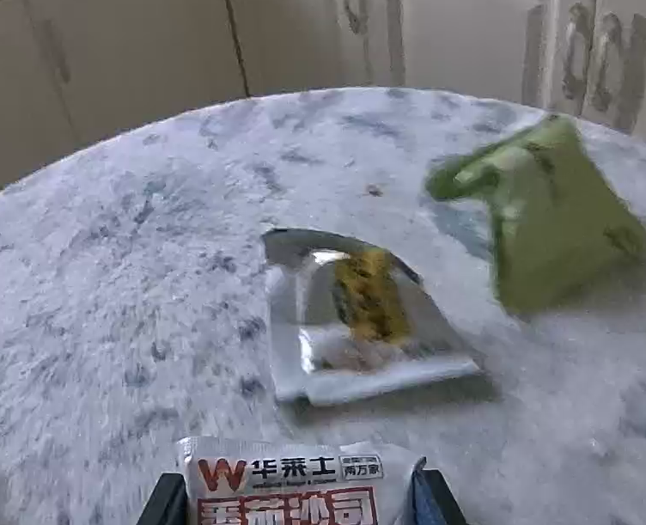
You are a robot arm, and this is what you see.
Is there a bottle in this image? no
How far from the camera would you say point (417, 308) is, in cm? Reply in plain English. The range from the camera to point (417, 308) is 14.8 centimetres.
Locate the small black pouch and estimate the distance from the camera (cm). I can't see the small black pouch here.
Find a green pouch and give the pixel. (557, 232)
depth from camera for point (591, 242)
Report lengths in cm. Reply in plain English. From where the picture was taken, point (591, 242) is about 16.3 centimetres away.
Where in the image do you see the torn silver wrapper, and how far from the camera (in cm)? (360, 326), 14.6 centimetres
